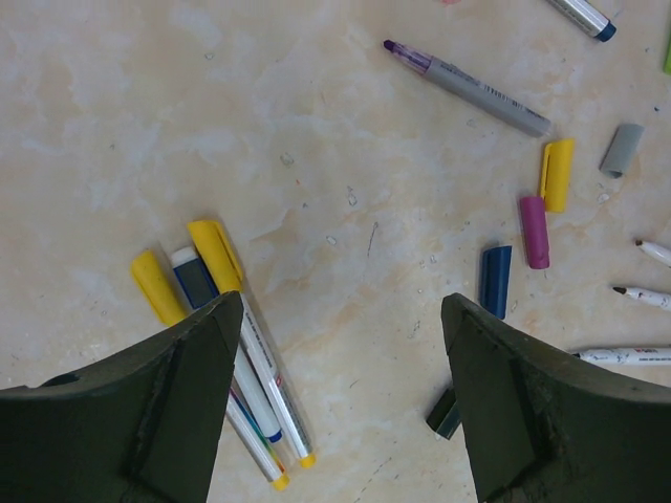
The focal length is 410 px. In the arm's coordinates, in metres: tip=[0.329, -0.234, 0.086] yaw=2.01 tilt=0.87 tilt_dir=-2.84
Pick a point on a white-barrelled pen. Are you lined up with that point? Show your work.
White-barrelled pen: at (653, 250)
Spot straight below the gripper: (324, 286)
Offset right in the image ≈ 0.201 m
Offset up in the image ≈ 0.017 m
Image right, in the arm's axes = (cos(yaw), sin(yaw)) = (cos(2.01), sin(2.01)) = (-0.425, 0.905)
Image up, in the arm's axes = (-sin(yaw), cos(yaw)) = (-0.905, -0.425)
Move = offset right × image right + offset up × image up = 0.201 × (-0.425, 0.905) + 0.017 × (-0.905, -0.425) = (-0.101, 0.175) m
Target = tip + move = (0.329, -0.234) + (-0.101, 0.175) = (0.228, -0.059) m
Distance to move = √((-0.101)² + 0.175²) = 0.202 m
Lined up (within 0.02 m)? 0.202 ≥ 0.02, so no
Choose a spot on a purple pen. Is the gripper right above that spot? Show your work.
Purple pen: at (444, 73)
Spot straight below the gripper: (324, 286)
Offset right in the image ≈ 0.062 m
Offset up in the image ≈ 0.110 m
Image right, in the arm's axes = (cos(yaw), sin(yaw)) = (cos(2.01), sin(2.01)) = (-0.425, 0.905)
Image up, in the arm's axes = (-sin(yaw), cos(yaw)) = (-0.905, -0.425)
Move = offset right × image right + offset up × image up = 0.062 × (-0.425, 0.905) + 0.110 × (-0.905, -0.425) = (-0.126, 0.009) m
Target = tip + move = (0.329, -0.234) + (-0.126, 0.009) = (0.203, -0.225) m
Distance to move = √((-0.126)² + 0.009²) = 0.126 m
Lined up (within 0.02 m)? 0.126 ≥ 0.02, so no
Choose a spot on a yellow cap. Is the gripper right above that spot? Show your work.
Yellow cap: at (556, 175)
Spot straight below the gripper: (324, 286)
Offset right in the image ≈ 0.131 m
Offset up in the image ≈ 0.059 m
Image right, in the arm's axes = (cos(yaw), sin(yaw)) = (cos(2.01), sin(2.01)) = (-0.425, 0.905)
Image up, in the arm's axes = (-sin(yaw), cos(yaw)) = (-0.905, -0.425)
Move = offset right × image right + offset up × image up = 0.131 × (-0.425, 0.905) + 0.059 × (-0.905, -0.425) = (-0.109, 0.093) m
Target = tip + move = (0.329, -0.234) + (-0.109, 0.093) = (0.220, -0.141) m
Distance to move = √((-0.109)² + 0.093²) = 0.143 m
Lined up (within 0.02 m)? 0.143 ≥ 0.02, so no
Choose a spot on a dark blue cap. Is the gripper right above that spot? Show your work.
Dark blue cap: at (495, 272)
Spot straight below the gripper: (324, 286)
Offset right in the image ≈ 0.094 m
Offset up in the image ≈ 0.005 m
Image right, in the arm's axes = (cos(yaw), sin(yaw)) = (cos(2.01), sin(2.01)) = (-0.425, 0.905)
Image up, in the arm's axes = (-sin(yaw), cos(yaw)) = (-0.905, -0.425)
Move = offset right × image right + offset up × image up = 0.094 × (-0.425, 0.905) + 0.005 × (-0.905, -0.425) = (-0.044, 0.083) m
Target = tip + move = (0.329, -0.234) + (-0.044, 0.083) = (0.285, -0.151) m
Distance to move = √((-0.044)² + 0.083²) = 0.094 m
Lined up (within 0.02 m)? 0.094 ≥ 0.02, so no
